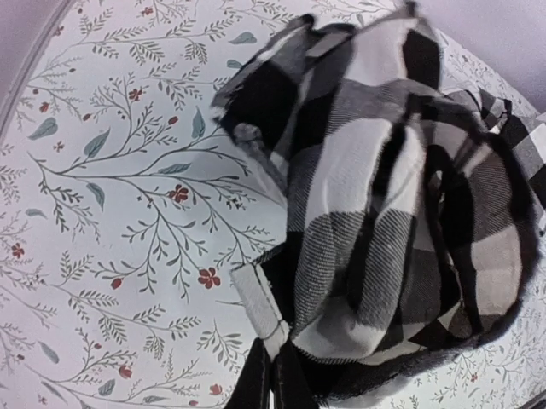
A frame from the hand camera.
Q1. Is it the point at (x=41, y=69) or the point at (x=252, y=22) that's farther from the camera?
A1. The point at (x=252, y=22).

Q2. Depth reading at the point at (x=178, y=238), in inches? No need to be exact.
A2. About 9 inches.

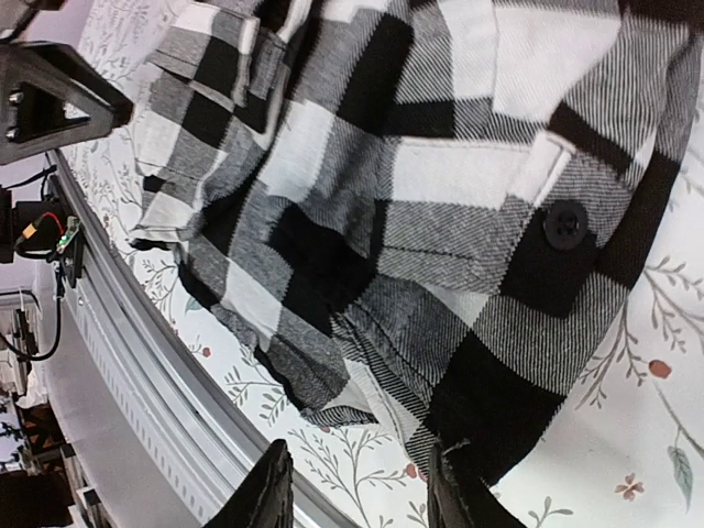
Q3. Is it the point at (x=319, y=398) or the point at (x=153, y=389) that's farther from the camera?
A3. The point at (x=153, y=389).

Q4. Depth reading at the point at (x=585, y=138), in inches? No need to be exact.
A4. About 3 inches.

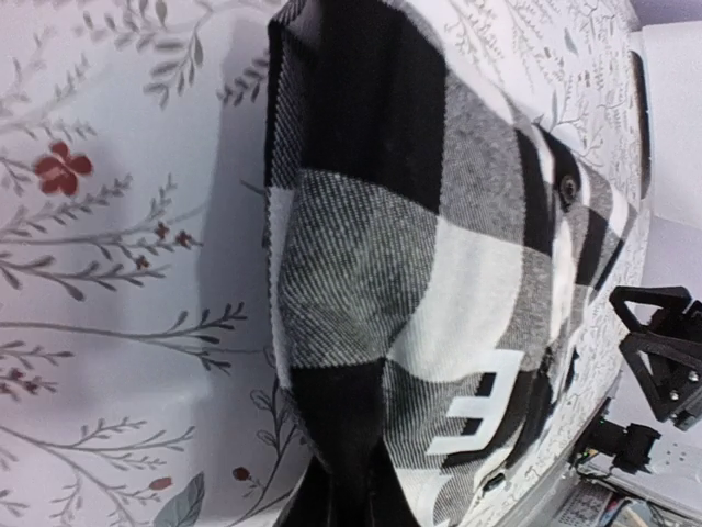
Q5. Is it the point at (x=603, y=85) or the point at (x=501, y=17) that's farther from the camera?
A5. The point at (x=603, y=85).

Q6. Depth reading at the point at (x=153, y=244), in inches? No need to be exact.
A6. About 4 inches.

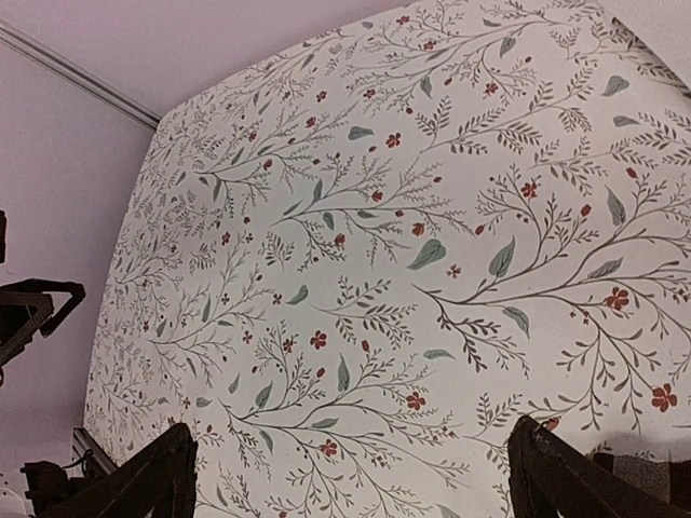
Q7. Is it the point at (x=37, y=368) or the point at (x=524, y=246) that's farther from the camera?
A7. The point at (x=37, y=368).

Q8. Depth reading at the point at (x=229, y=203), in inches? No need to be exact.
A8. About 18 inches.

